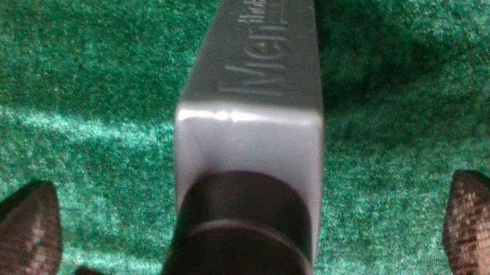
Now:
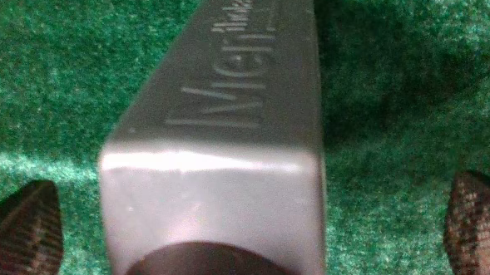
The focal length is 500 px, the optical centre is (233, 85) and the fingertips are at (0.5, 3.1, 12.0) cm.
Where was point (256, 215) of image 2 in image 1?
[280, 154]
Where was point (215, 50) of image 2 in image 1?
[243, 37]
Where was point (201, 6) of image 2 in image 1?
out of view
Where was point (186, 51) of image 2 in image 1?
[222, 37]
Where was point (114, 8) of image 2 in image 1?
out of view
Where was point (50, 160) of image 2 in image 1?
[81, 119]
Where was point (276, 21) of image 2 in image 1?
[286, 15]
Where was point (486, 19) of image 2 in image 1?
[449, 16]
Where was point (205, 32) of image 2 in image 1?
[234, 22]
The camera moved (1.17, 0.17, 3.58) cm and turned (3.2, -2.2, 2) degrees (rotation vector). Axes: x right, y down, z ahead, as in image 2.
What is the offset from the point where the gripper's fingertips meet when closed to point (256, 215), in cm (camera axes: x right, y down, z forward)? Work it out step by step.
Match in image 1: (280, 154)
Lens distortion: small
With the camera's turn undone = (280, 154) rotated by (-3.2, 2.2, -2) degrees = (303, 181)
Disparity in x = 303 - 256 = 47 px
Pixels from centre = 303 - 233 = 70 px
Depth = (focal length · move right - pixels from centre · move ahead) / disparity = (500 · 1.17 - 70 · 3.58) / 47 = (585 - 250.6) / 47 = 334.4 / 47 = 7.1 cm
Right of the camera = (x - centre x) · depth / focal length = (256 - 233) · 7.1 / 500 = 0.3 cm
Down from the camera = (y - centre y) · depth / focal length = (215 - 85) · 7.1 / 500 = 1.8 cm
Offset = (right, down, depth) - fingertips = (0.3, 1.8, 7.1) - (0.5, 3.1, 12.0) = (-0.2, -1.3, -4.9) cm
Would closing now pinch that exact spot? no
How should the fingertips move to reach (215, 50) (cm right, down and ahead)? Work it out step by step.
Match in image 1: (243, 37)
Lens distortion: small
With the camera's turn undone = (243, 37) rotated by (-3.2, 2.2, -2) degrees = (261, 64)
Disparity in x = 261 - 215 = 46 px
Pixels from centre = 261 - 233 = 28 px
Depth = (focal length · move right - pixels from centre · move ahead) / disparity = (500 · 1.17 - 28 · 3.58) / 46 = (585 - 100.24) / 46 = 484.76 / 46 = 10.5 cm
Right of the camera = (x - centre x) · depth / focal length = (215 - 233) · 10.5 / 500 = -0.4 cm
Down from the camera = (y - centre y) · depth / focal length = (50 - 85) · 10.5 / 500 = -0.7 cm
Offset = (right, down, depth) - fingertips = (-0.4, -0.7, 10.5) - (0.5, 3.1, 12.0) = (-0.9, -3.8, -1.5) cm
Would closing now pinch that exact spot? no
